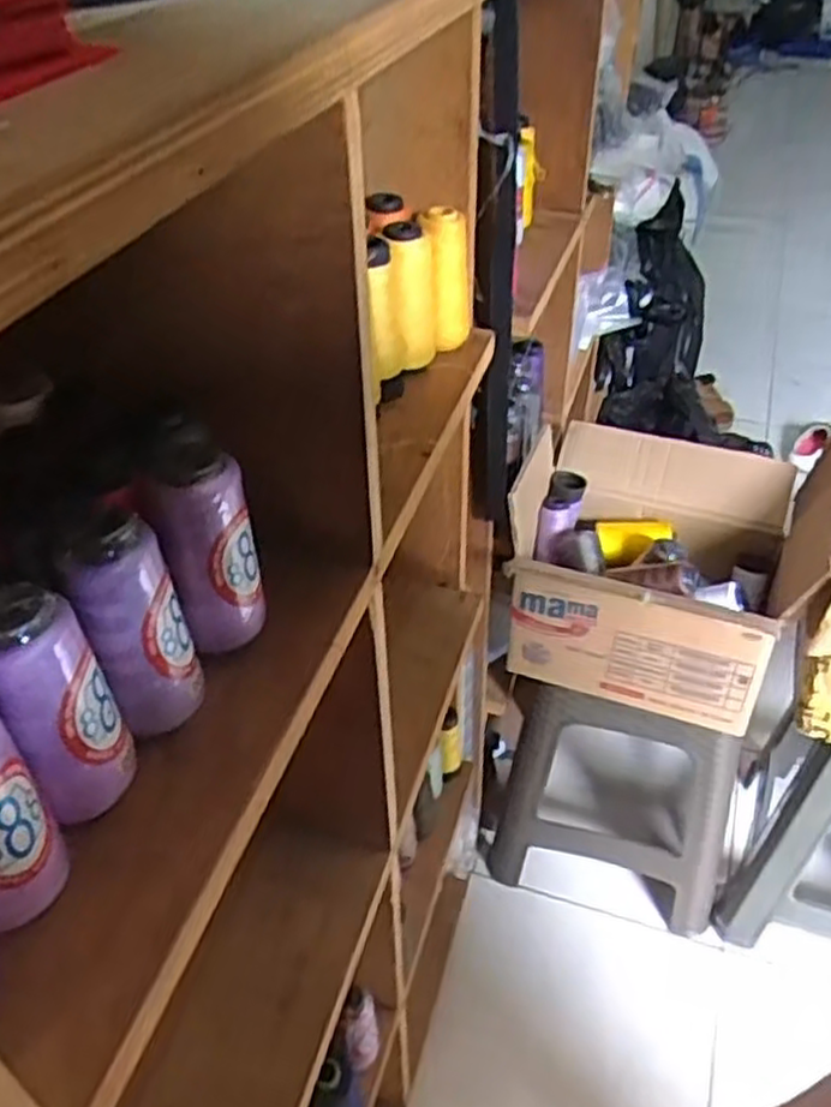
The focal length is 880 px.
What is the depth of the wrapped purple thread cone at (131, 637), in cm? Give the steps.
Opposite edges: (93, 519), (173, 730)
True span ≈ 10.7 cm
Apparent span = √((173 - 93)² + (730 - 519)²) = 226 px
Depth = focal length × true span / apparent span = 880 × 10.7 / 226 = 41.7 cm
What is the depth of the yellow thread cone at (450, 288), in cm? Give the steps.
Opposite edges: (441, 206), (458, 349)
True span ≈ 11.5 cm
Apparent span = √((458 - 441)² + (349 - 206)²) = 144 px
Depth = focal length × true span / apparent span = 880 × 11.5 / 144 = 70.3 cm
